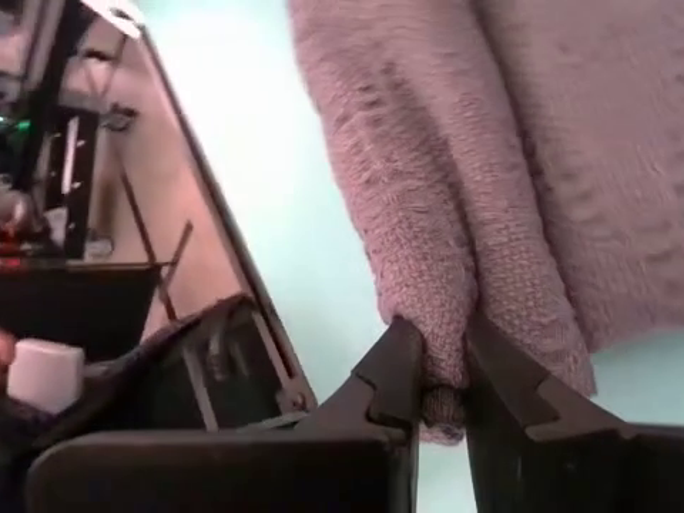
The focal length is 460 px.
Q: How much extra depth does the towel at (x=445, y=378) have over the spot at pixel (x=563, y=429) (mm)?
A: 39 mm.
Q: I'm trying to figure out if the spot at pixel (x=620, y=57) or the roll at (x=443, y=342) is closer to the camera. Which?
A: The roll at (x=443, y=342).
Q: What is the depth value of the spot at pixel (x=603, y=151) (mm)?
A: 133 mm.
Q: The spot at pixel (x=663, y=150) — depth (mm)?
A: 124 mm.
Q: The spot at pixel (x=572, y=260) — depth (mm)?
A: 132 mm.
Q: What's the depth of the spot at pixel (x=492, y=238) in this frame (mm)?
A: 116 mm.
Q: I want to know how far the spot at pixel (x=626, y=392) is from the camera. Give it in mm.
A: 126 mm.
